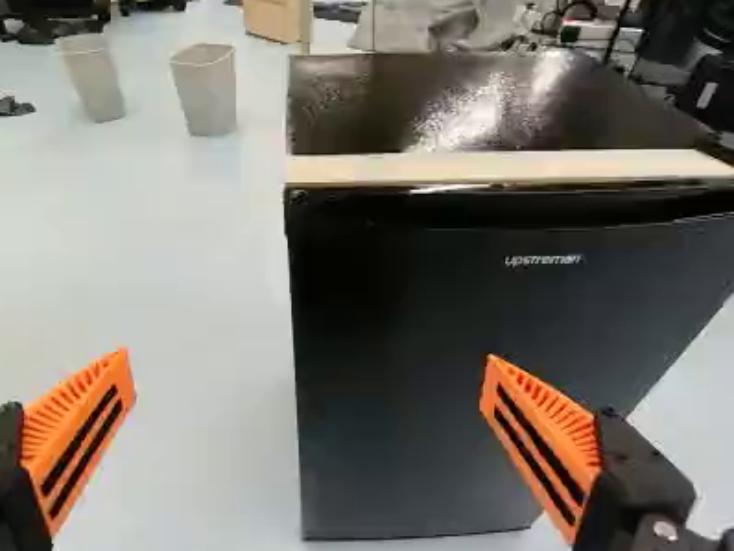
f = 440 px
Please determine how far apart the floor at (146, 507) and the surface at (502, 137) are. Report lengths in centimetres.
94 centimetres.
Compute the depth of the surface at (80, 205) in camera coordinates. Report lengths in centimetres.
164 centimetres.
Let me know the depth of the surface at (502, 137). Report lengths in centimetres.
48 centimetres.
how far is the surface at (670, 181) from the surface at (6, 163) in real life
Report lengths in centimetres.
246 centimetres.
Farther one, the surface at (32, 150) or the floor at (146, 507)?
The surface at (32, 150).
